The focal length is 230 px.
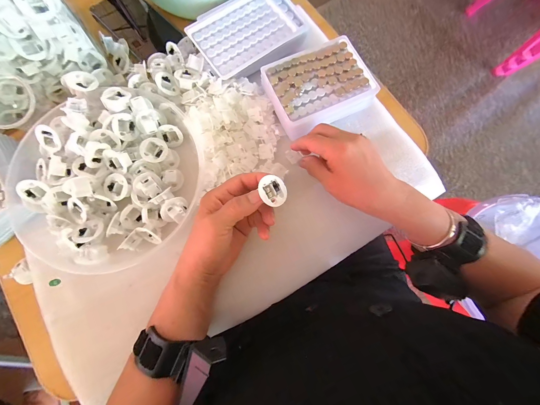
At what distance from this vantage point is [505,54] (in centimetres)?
117.3

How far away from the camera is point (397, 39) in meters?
1.248

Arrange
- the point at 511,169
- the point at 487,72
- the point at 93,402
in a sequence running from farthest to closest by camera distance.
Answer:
the point at 487,72, the point at 511,169, the point at 93,402

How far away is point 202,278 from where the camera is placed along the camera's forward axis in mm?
241

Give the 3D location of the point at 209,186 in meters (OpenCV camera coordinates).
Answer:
(-0.080, -0.021, 0.306)

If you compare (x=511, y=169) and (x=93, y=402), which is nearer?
(x=93, y=402)

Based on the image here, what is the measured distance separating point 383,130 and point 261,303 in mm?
290

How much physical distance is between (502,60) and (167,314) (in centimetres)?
180.5

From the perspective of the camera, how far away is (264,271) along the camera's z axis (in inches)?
11.99

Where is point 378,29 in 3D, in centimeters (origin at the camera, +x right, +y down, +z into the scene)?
(59.4, -95.0, 127.0)

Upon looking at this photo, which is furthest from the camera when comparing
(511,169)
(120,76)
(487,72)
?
(487,72)

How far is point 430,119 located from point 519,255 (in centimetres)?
112.1

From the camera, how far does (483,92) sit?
116.4 centimetres

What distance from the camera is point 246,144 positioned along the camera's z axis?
32.1cm

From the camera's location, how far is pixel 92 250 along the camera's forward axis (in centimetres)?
26.9

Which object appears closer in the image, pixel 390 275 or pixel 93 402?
pixel 93 402

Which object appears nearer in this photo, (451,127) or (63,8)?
(63,8)

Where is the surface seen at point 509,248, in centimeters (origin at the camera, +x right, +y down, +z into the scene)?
(27.4, 5.3, 26.4)

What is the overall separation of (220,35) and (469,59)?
5.016 ft

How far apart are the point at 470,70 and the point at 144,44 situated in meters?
1.527

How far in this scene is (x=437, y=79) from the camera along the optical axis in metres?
1.193

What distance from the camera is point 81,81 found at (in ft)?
0.957

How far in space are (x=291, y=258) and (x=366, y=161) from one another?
15.6 centimetres
